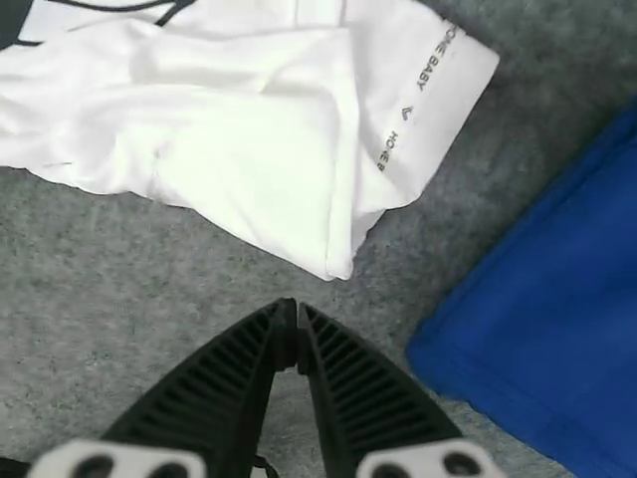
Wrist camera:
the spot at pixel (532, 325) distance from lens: 20.7 centimeters
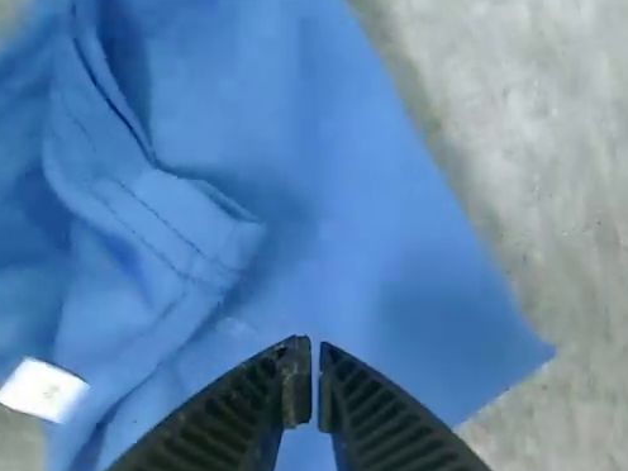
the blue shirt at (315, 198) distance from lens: 17.8 centimeters
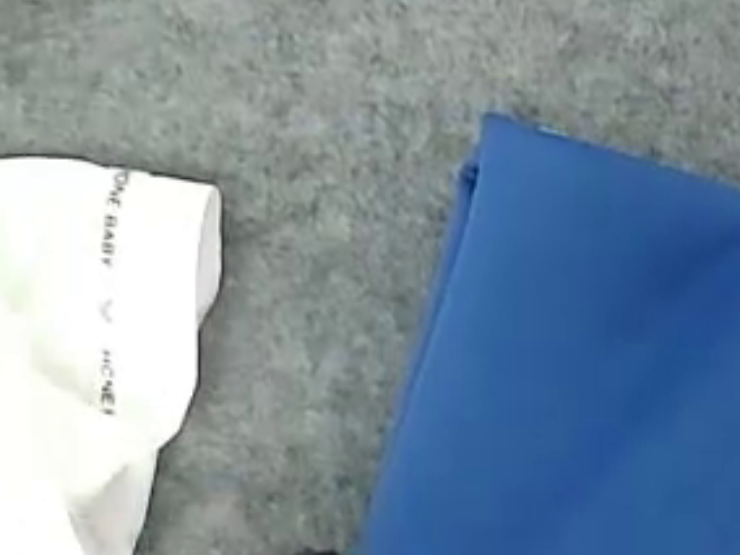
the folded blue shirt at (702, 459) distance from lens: 28.3 centimeters
